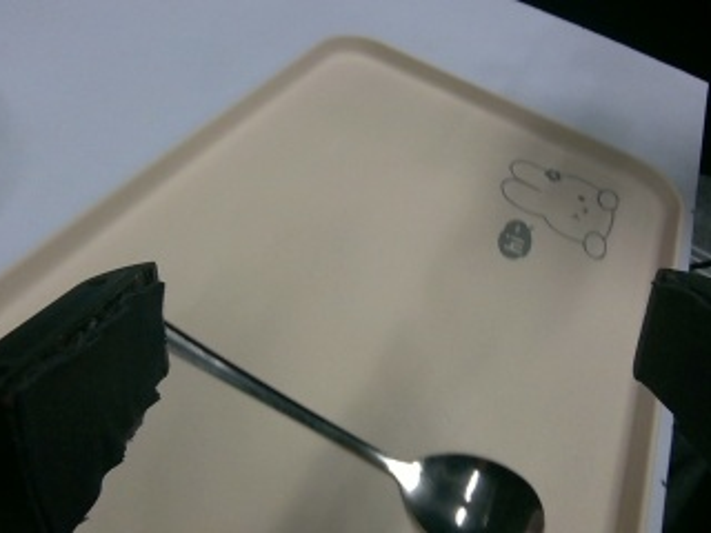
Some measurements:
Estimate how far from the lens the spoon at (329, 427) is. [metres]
0.191
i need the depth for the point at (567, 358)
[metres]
0.231
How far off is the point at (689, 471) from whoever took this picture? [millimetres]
203
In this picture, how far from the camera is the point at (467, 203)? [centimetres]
28.4
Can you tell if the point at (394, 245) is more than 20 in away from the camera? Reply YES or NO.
NO.
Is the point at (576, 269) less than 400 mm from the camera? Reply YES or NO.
YES.
